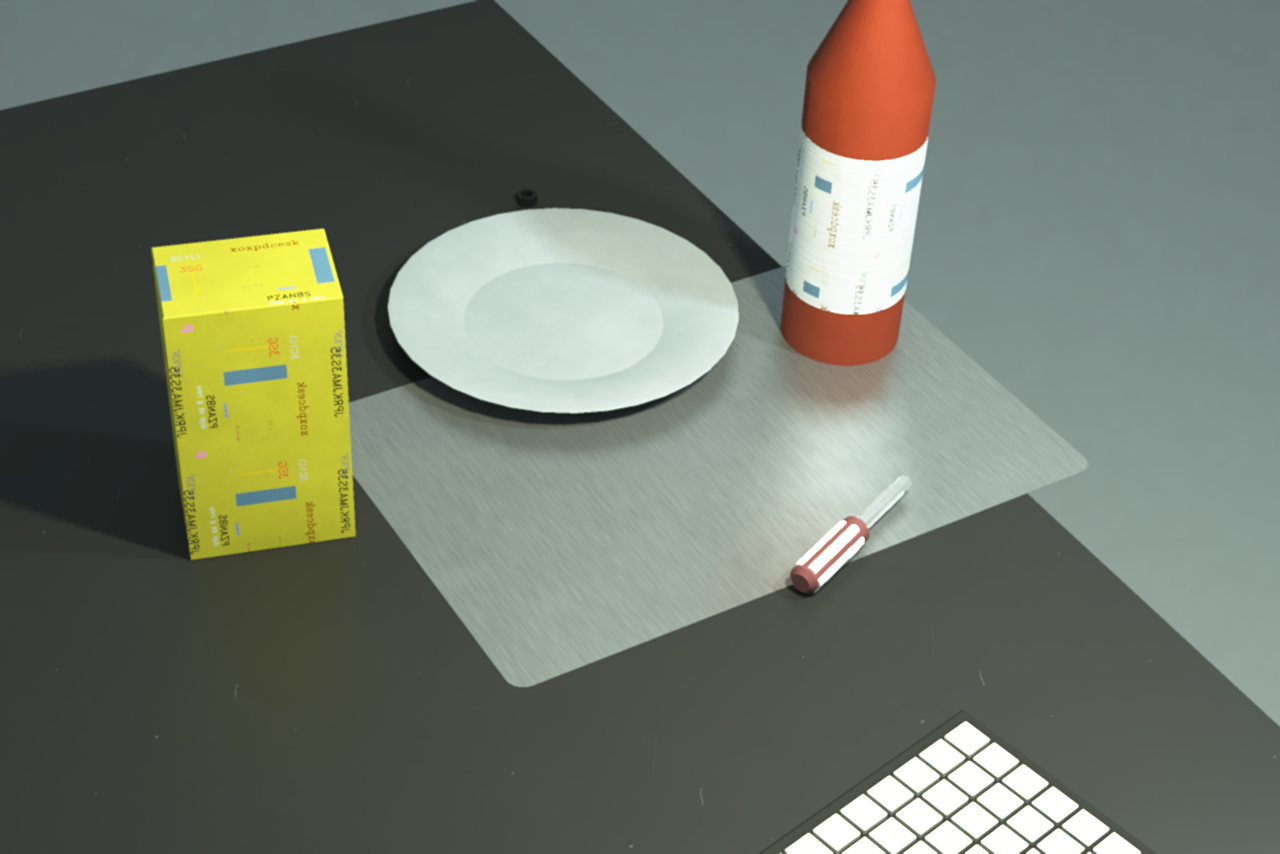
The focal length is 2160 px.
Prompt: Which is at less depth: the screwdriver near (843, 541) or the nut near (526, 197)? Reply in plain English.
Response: From the camera's viewpoint, the closer of the screwdriver near (843, 541) and the nut near (526, 197) is the screwdriver.

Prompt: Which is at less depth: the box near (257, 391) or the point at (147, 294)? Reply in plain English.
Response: From the camera's viewpoint, the closer of the box near (257, 391) and the point at (147, 294) is the box near (257, 391).

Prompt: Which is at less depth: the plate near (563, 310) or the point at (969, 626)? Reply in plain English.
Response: From the camera's viewpoint, the closer of the plate near (563, 310) and the point at (969, 626) is the point at (969, 626).

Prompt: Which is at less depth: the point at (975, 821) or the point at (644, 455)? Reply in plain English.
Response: From the camera's viewpoint, the closer of the point at (975, 821) and the point at (644, 455) is the point at (975, 821).

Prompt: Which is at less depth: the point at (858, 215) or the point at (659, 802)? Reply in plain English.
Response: From the camera's viewpoint, the closer of the point at (858, 215) and the point at (659, 802) is the point at (659, 802).

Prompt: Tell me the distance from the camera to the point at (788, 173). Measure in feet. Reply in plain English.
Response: The point at (788, 173) has a depth from the camera of 8.9 ft.

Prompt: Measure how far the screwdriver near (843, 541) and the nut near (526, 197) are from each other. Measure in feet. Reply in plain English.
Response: distance from the screwdriver near (843, 541) to the nut near (526, 197) is roughly 1.3 ft

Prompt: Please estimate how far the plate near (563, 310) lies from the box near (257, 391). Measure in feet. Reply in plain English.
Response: Measured point to point, the plate near (563, 310) and the box near (257, 391) are 1.0 ft apart.

